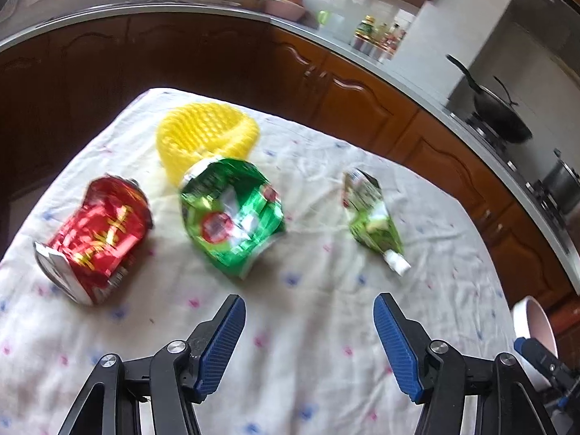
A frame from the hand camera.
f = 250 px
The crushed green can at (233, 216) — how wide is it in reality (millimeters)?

75 millimeters

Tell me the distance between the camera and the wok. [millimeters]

690 millimeters

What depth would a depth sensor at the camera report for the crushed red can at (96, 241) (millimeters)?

128 millimeters

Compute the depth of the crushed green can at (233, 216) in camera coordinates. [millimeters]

183 millimeters

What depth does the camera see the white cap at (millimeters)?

245 millimeters

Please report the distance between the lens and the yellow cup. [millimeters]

224 millimeters

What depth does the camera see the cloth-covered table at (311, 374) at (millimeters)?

166 millimeters

